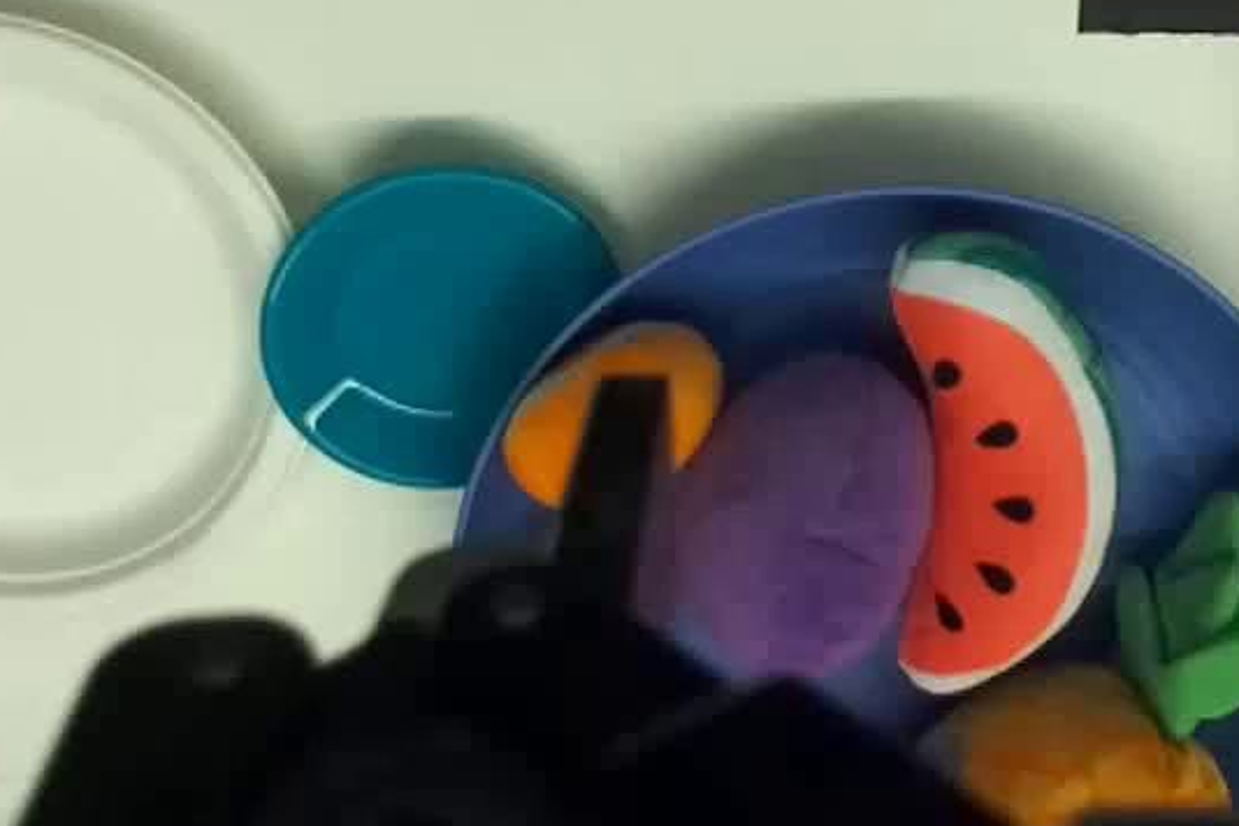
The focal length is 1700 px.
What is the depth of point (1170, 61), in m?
0.47
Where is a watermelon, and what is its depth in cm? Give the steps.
Location: (987, 325)
Edges: (935, 464), (1114, 459)
Apparent size = √((1114 - 935)² + (464 - 459)²) = 179 px
Physical size ≈ 4.6 cm
Depth = focal length × physical size / apparent size = 1700 × 4.6 / 179 = 43.7 cm
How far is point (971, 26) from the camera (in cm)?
46.4
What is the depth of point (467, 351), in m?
0.48
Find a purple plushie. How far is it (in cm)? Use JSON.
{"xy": [792, 518], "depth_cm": 43.1}
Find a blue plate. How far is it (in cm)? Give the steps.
Location: (451, 263)
Edges: (314, 441), (516, 178)
Apparent size = √((516 - 314)² + (441 - 178)²) = 332 px
Physical size ≈ 9.4 cm
Depth = focal length × physical size / apparent size = 1700 × 9.4 / 332 = 48.1 cm
